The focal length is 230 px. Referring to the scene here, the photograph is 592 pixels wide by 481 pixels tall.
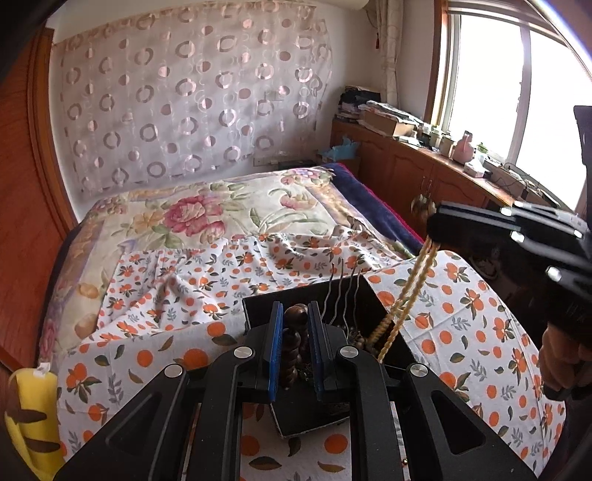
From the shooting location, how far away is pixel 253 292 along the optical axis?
57.9 centimetres

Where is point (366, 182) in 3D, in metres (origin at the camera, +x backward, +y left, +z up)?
(-1.732, -0.576, 0.560)

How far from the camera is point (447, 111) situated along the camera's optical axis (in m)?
1.287

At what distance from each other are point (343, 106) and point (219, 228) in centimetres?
170.4

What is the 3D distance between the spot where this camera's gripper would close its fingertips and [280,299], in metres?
0.081

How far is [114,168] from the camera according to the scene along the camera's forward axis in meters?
1.300

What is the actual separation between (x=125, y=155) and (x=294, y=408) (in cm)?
196.0

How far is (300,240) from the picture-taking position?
0.771 meters

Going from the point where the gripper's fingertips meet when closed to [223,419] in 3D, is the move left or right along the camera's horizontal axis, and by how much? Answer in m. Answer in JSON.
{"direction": "left", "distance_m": 0.020}

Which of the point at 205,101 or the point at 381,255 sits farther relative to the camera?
the point at 205,101

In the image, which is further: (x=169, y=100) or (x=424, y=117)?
(x=424, y=117)

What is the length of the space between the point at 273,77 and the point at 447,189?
59.15 inches

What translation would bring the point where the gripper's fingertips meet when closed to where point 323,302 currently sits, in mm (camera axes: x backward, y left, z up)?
(-92, -28, -16)

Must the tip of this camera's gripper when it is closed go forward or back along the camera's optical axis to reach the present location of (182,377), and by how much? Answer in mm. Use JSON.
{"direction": "back", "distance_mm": 69}

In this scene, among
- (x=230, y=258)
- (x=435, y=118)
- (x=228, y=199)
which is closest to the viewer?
(x=230, y=258)

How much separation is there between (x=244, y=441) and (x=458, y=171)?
1.423 meters

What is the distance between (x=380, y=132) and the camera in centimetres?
144.3

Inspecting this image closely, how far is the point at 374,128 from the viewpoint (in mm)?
1497

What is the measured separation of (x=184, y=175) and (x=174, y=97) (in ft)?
2.201

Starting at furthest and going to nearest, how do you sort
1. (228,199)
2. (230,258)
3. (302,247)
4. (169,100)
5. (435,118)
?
1. (435,118)
2. (169,100)
3. (228,199)
4. (302,247)
5. (230,258)

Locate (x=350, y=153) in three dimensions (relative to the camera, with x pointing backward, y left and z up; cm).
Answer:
(-165.7, -44.0, 78.0)

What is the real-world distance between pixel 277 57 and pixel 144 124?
114.6 cm

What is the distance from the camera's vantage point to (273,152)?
185.7 cm

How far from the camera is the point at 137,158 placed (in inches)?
53.62

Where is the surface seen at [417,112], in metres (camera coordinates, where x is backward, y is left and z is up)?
(-1.437, -1.017, 1.161)

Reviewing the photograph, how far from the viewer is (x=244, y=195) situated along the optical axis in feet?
3.297
